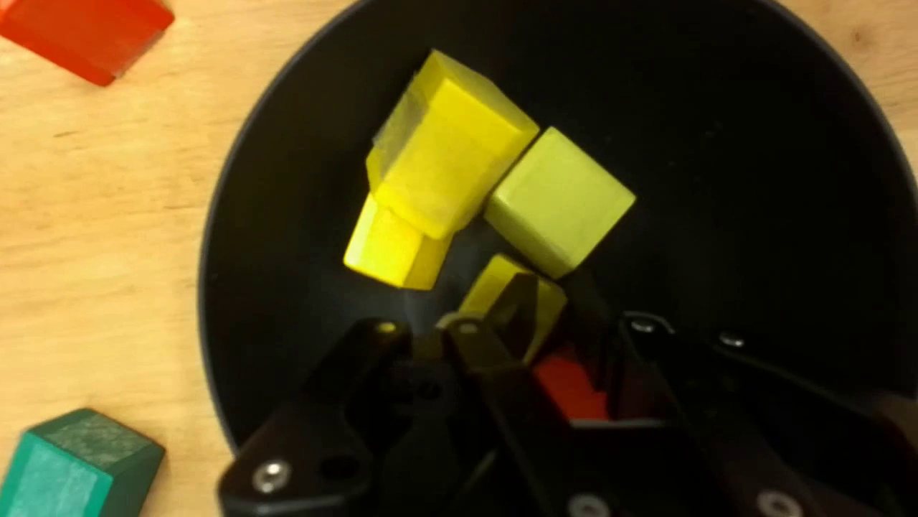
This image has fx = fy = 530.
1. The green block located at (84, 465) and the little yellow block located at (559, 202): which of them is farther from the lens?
The green block.
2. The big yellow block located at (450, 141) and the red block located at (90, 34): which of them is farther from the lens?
The red block.
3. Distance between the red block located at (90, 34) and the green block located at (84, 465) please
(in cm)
14.9 cm.
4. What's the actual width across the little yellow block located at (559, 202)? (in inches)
1.3 in.
